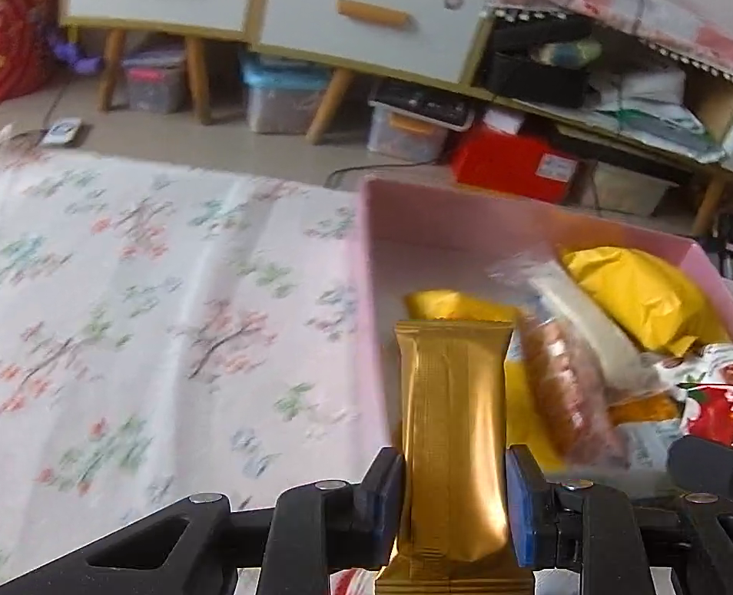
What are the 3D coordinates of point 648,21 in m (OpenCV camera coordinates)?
(0.490, -0.513, 0.867)

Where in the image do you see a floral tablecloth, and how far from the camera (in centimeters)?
(74, 329), 27.4 centimeters

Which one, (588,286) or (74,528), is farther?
(588,286)

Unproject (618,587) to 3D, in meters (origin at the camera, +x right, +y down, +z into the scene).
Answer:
(0.032, 0.038, 0.062)

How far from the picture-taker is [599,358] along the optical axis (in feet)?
0.951

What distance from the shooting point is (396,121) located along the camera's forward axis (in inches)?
41.96

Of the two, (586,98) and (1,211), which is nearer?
(1,211)

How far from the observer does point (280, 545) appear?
8.0 cm

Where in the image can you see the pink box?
(374,283)

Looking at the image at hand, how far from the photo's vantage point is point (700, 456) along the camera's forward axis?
0.501 ft

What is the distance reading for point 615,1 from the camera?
33.87 inches

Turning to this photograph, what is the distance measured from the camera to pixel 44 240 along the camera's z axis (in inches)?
12.40

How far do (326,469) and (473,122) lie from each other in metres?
0.948

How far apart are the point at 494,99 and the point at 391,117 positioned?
0.200 m

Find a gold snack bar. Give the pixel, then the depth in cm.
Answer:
(451,444), 13.5 cm

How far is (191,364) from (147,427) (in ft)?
0.138

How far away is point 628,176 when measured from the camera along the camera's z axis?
43.17 inches

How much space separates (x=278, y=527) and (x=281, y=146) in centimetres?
106.4

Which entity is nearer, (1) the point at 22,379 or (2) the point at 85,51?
(1) the point at 22,379

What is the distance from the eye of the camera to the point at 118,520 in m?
0.209
